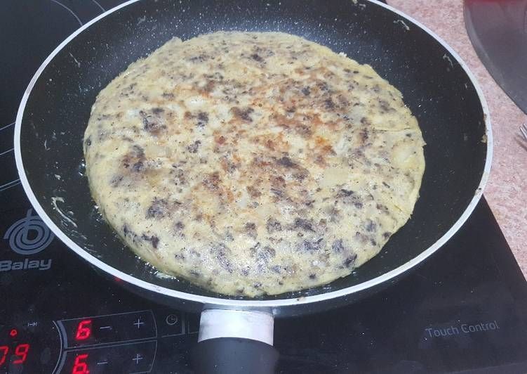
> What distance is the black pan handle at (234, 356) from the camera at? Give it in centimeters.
around 34.6 centimetres
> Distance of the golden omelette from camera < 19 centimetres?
no
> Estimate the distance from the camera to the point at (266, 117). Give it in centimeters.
around 45.3 centimetres
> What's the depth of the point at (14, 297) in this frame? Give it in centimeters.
around 40.3 centimetres
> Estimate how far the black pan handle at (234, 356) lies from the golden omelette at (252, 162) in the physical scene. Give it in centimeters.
around 12.7 centimetres
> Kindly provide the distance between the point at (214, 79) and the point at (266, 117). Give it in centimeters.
around 4.8 centimetres
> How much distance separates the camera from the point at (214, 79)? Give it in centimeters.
around 47.4 centimetres
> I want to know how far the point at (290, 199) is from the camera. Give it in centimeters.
around 41.4 centimetres
